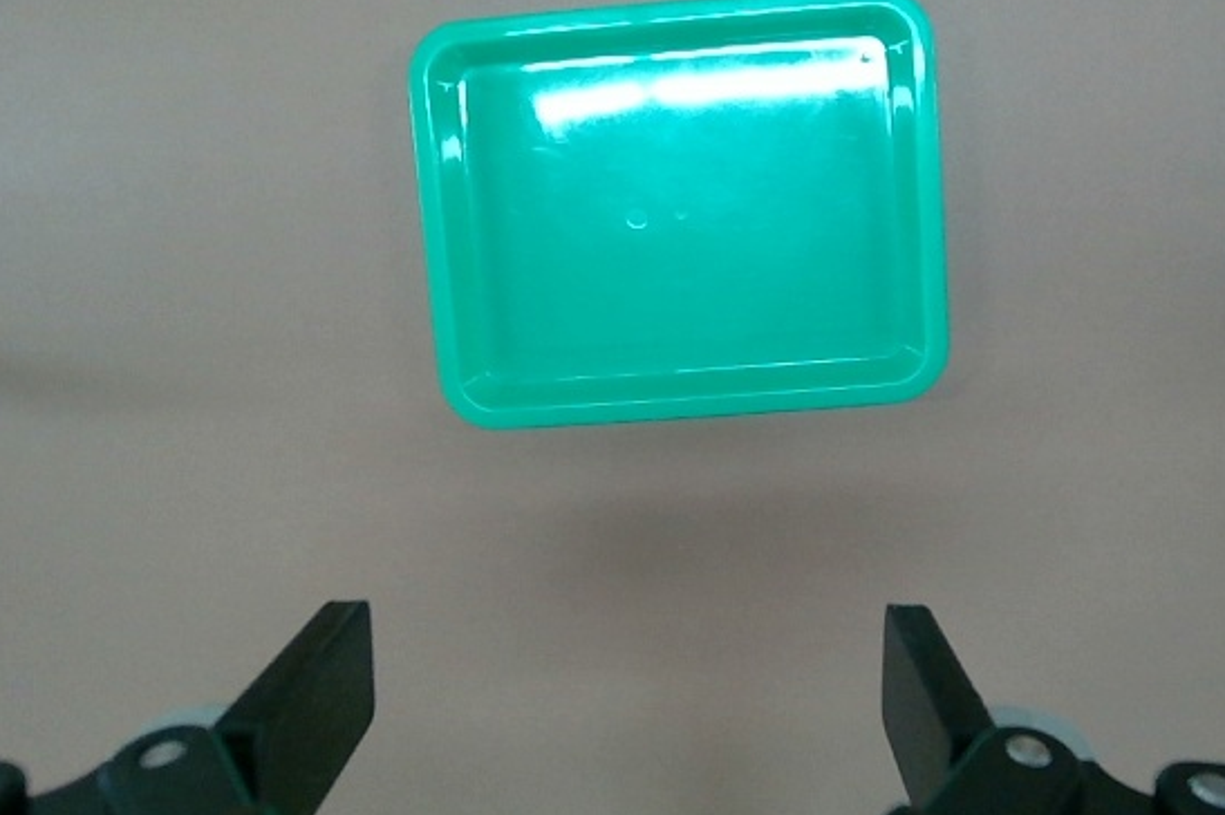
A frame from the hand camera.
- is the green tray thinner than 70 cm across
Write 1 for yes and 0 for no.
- 1
